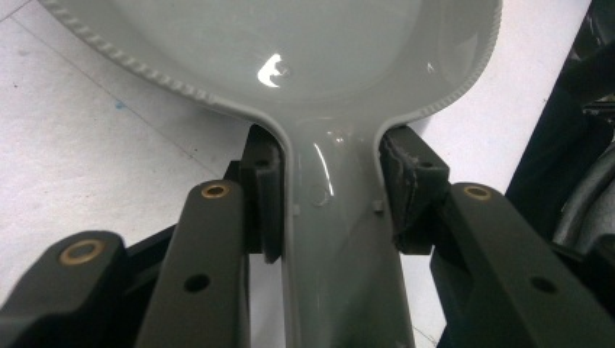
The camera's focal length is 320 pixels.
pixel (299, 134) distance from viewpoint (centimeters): 9.8
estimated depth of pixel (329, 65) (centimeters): 12.7
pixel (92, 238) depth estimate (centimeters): 6.1
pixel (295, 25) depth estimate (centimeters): 12.5
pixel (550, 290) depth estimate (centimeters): 5.4
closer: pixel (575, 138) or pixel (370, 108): pixel (370, 108)
